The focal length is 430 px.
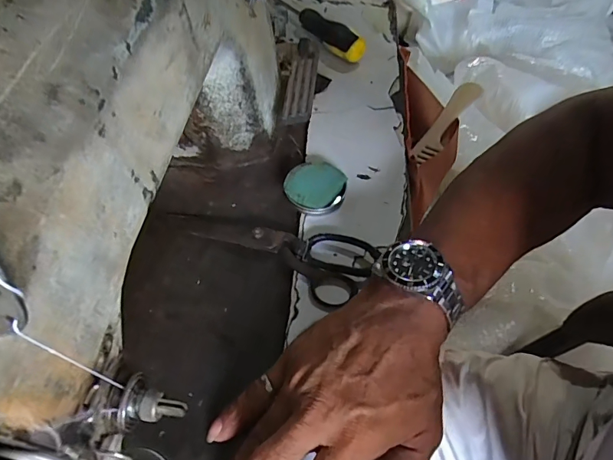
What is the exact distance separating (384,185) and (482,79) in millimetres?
894

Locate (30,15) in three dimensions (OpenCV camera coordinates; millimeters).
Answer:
(-96, -74, 151)

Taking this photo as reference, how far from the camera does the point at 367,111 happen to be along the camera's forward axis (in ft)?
1.51

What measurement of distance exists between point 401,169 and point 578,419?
328 mm

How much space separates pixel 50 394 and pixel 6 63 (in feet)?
0.34

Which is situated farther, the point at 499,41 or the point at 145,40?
the point at 499,41

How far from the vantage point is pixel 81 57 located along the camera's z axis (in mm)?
150

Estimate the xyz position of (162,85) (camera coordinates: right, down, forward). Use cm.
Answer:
(-6.4, -6.4, 19.2)

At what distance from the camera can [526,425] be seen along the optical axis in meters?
0.46

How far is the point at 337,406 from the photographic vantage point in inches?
9.48

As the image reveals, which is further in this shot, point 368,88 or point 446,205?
point 368,88

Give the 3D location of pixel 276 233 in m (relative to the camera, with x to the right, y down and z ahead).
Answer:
(-0.025, 0.003, 0.361)

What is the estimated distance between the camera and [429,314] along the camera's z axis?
0.886 ft

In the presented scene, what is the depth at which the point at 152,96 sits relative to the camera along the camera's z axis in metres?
0.18

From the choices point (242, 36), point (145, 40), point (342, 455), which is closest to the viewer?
point (145, 40)

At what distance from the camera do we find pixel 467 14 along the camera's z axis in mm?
1476

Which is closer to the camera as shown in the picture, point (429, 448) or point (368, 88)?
point (429, 448)

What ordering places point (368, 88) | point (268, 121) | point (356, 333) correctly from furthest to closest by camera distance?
point (368, 88) > point (268, 121) > point (356, 333)

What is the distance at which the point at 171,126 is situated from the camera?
0.20 meters

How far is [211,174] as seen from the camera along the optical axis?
416 mm

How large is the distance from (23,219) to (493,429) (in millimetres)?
495

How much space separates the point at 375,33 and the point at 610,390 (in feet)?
1.60

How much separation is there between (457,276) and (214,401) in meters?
0.18
